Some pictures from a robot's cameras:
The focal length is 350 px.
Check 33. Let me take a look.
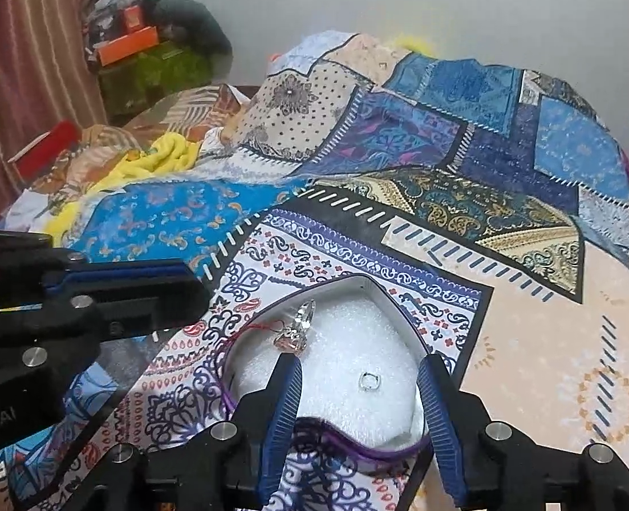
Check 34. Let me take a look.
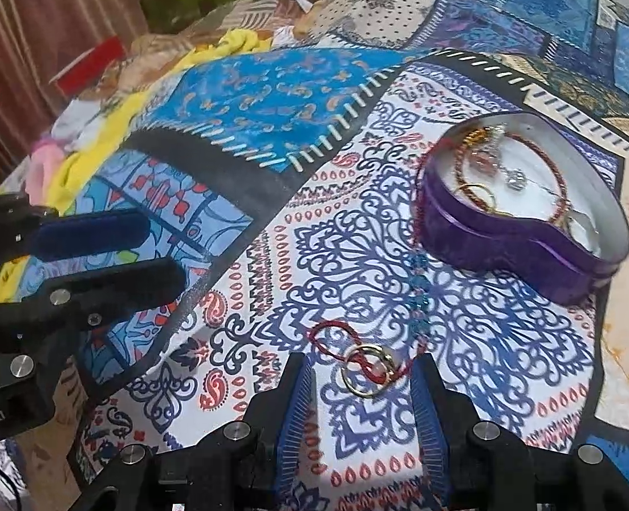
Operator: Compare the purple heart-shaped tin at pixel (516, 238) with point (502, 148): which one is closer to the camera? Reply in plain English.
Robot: Looking at the purple heart-shaped tin at pixel (516, 238) and point (502, 148), the camera sits closer to the purple heart-shaped tin at pixel (516, 238).
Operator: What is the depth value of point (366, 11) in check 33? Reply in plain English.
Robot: The distance between the lens and point (366, 11) in check 33 is 1.176 meters.
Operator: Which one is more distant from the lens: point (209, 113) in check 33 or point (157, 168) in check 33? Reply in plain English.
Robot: Between point (209, 113) in check 33 and point (157, 168) in check 33, the more distant from the lens is point (209, 113) in check 33.
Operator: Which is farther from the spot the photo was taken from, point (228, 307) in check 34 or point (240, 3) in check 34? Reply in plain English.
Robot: Given point (228, 307) in check 34 and point (240, 3) in check 34, the farther one from the lens is point (240, 3) in check 34.
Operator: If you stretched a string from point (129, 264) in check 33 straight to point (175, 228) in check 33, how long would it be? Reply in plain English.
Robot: The straight-line distance between point (129, 264) in check 33 and point (175, 228) in check 33 is 0.186 meters.
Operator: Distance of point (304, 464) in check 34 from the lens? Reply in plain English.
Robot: The camera sees point (304, 464) in check 34 at a depth of 0.105 meters.
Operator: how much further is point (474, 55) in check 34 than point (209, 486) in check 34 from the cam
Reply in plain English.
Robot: The difference in camera distance, point (474, 55) in check 34 minus point (209, 486) in check 34, is 0.162 meters.
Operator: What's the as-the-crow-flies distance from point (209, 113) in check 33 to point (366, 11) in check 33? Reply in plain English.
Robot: Between point (209, 113) in check 33 and point (366, 11) in check 33, the distance is 0.786 meters.
